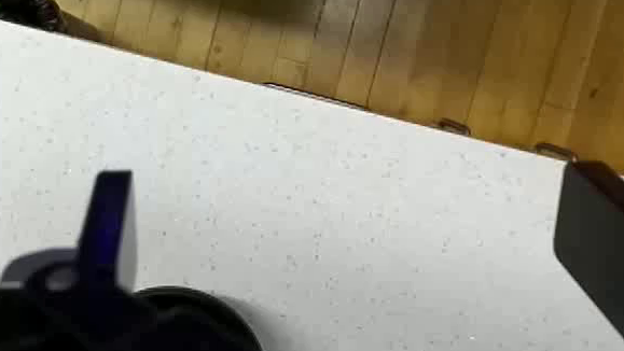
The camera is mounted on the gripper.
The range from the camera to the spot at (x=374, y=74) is 1.40 metres.
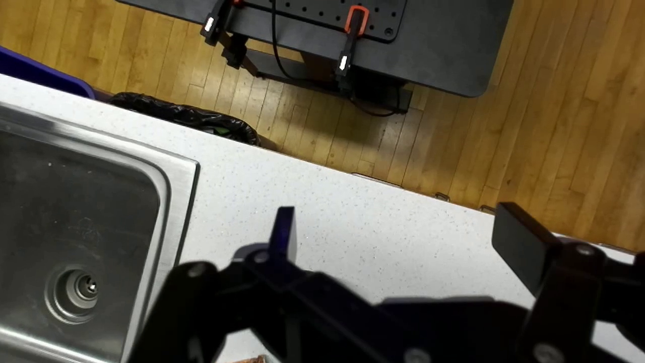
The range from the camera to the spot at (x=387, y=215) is 0.52 metres.
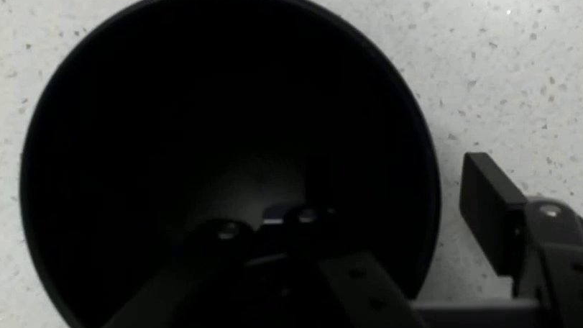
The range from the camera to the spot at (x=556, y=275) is 0.09 metres.
